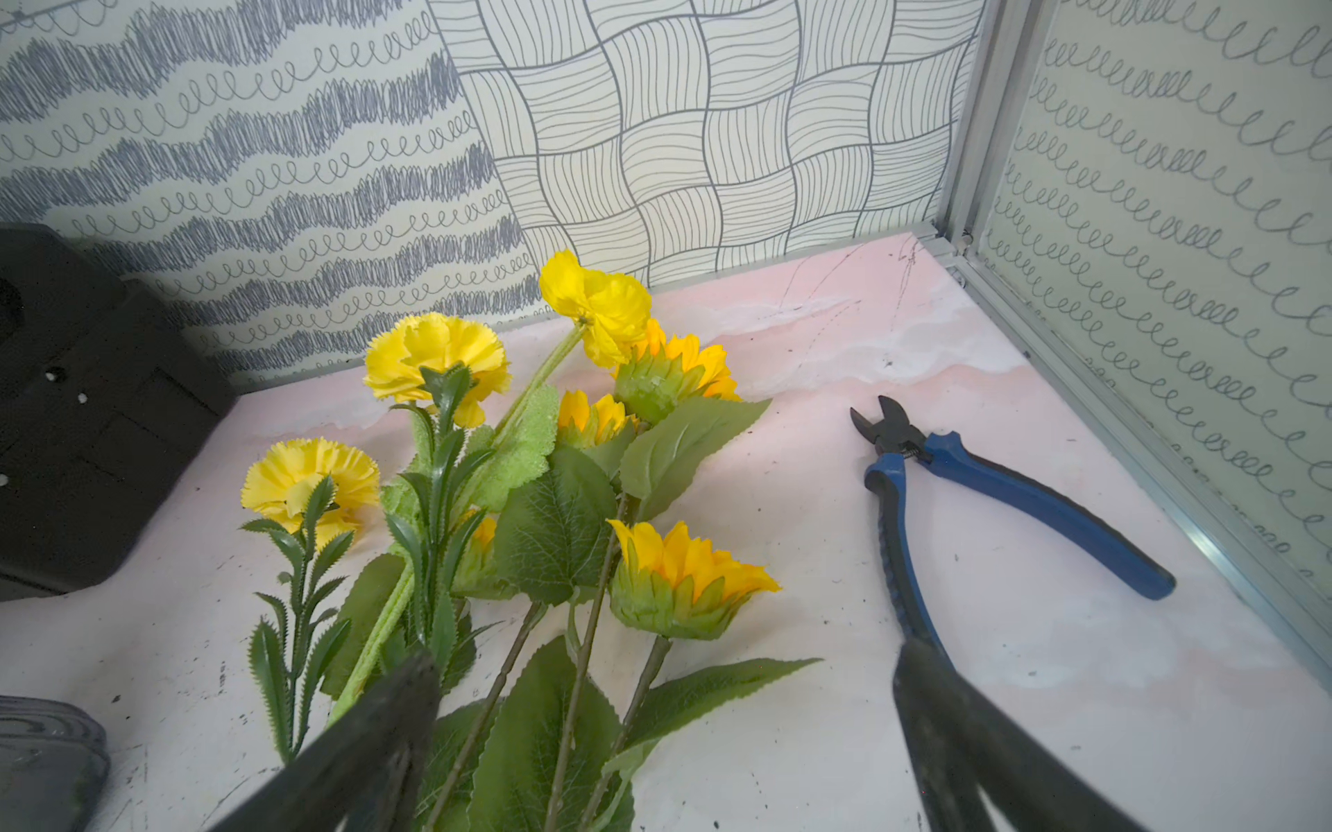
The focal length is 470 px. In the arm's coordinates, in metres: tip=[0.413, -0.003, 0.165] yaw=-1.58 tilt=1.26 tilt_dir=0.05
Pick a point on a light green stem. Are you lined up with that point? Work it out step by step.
Light green stem: at (395, 604)
Spot straight below the gripper: (722, 795)
Offset right in the image ≈ -0.136 m
Offset up in the image ≈ 0.056 m
Image right, in the arm's axes = (cos(yaw), sin(yaw)) = (cos(-1.58), sin(-1.58)) = (-0.009, -1.000)
Image up, in the arm's axes = (-sin(yaw), cos(yaw)) = (1.000, -0.009)
Move = offset right × image right + offset up × image up = -0.136 × (-0.009, -1.000) + 0.056 × (1.000, -0.009) = (0.057, 0.135) m
Goal = tip + move = (0.413, -0.003) + (0.057, 0.135) = (0.470, 0.132) m
Distance to move = √(0.057² + 0.135²) = 0.147 m
Lined up (within 0.02 m)? 0.147 ≥ 0.02, so no
